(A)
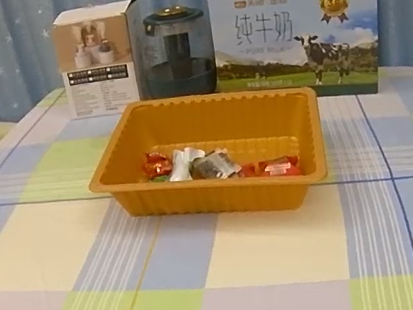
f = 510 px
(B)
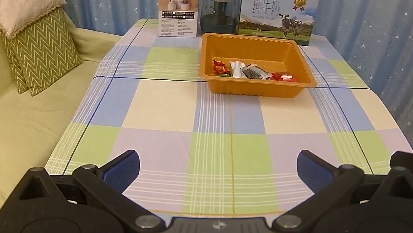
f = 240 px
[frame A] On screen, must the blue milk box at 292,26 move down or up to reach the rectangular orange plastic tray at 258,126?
Down

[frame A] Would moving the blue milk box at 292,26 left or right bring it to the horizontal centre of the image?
Left

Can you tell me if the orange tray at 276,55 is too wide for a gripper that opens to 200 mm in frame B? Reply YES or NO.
YES

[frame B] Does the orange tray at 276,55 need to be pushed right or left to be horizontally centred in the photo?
Left

